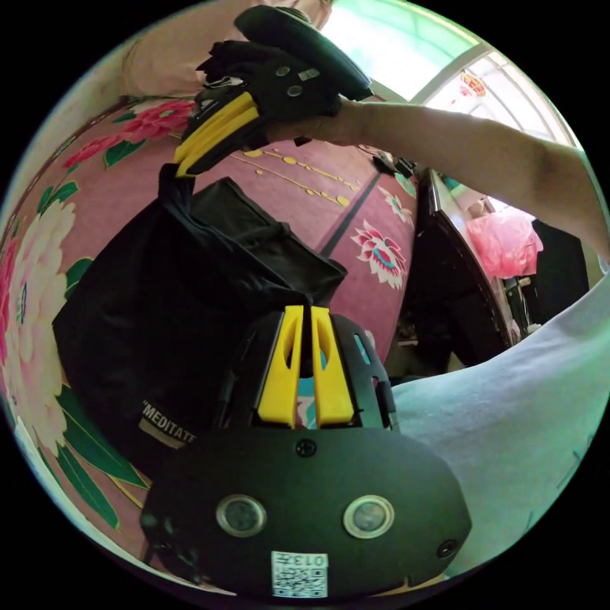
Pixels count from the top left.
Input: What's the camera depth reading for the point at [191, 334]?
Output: Approximately 19 cm
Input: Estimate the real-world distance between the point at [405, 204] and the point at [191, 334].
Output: Approximately 69 cm
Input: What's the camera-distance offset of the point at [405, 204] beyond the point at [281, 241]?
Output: Approximately 25 cm
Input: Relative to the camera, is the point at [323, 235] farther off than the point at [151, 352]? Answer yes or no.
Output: Yes
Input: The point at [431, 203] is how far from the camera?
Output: Approximately 44 cm
